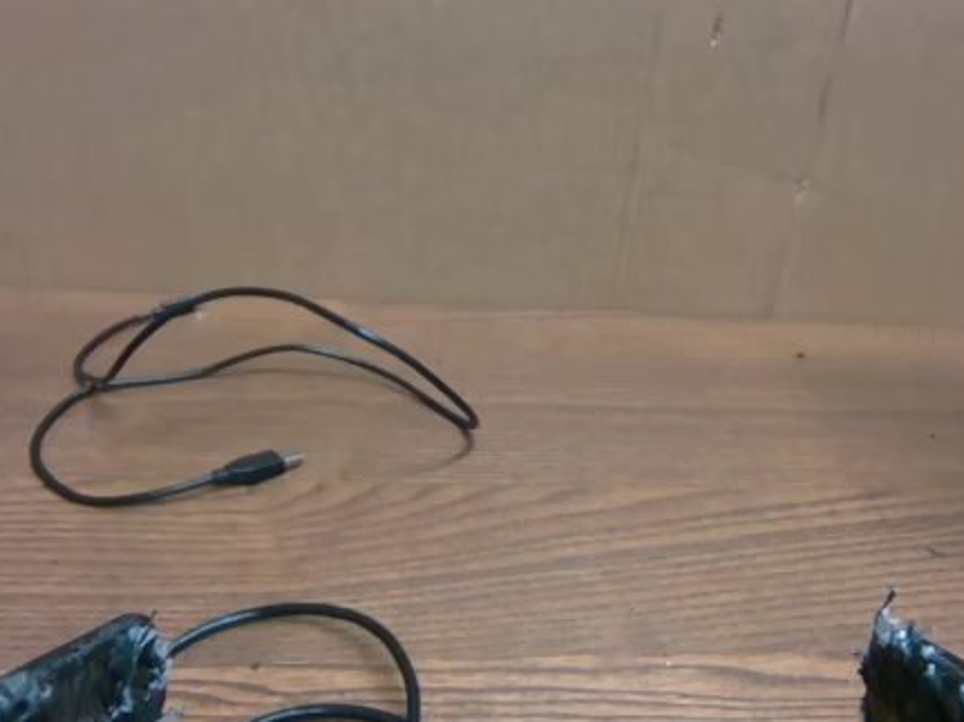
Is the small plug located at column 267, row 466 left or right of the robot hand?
left
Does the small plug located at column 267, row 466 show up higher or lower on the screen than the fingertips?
higher
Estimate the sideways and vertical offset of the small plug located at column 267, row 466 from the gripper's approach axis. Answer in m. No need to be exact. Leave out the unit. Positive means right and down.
-0.14, 0.13
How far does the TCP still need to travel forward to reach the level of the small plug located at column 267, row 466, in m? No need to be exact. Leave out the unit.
0.26
